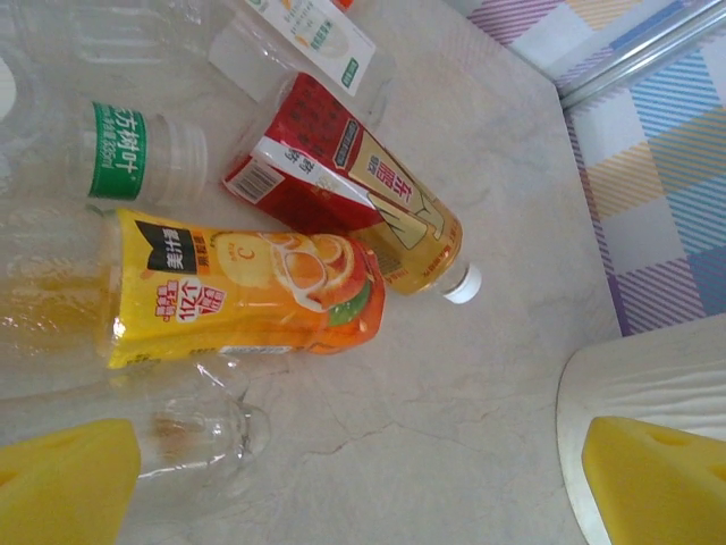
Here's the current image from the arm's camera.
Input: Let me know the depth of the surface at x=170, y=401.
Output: approx. 205 millimetres
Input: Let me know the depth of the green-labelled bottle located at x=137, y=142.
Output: approx. 182 millimetres
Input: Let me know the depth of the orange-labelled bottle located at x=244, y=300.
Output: approx. 180 millimetres
